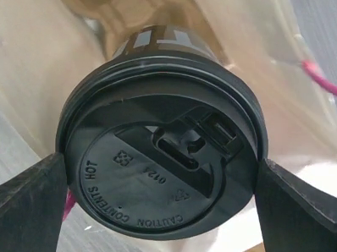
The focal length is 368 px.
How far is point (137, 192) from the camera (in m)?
0.15
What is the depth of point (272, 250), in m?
0.12
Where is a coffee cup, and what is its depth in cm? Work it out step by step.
Pixel: (161, 201)
Edges: (90, 73), (233, 216)
Size in the image = √((233 − 90)² + (216 − 73)²) = 202 px
Real size ≈ 8.2 cm
Depth = focal length × real size / size in the image = 368 × 8.2 / 202 = 14.9 cm
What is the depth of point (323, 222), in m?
0.08
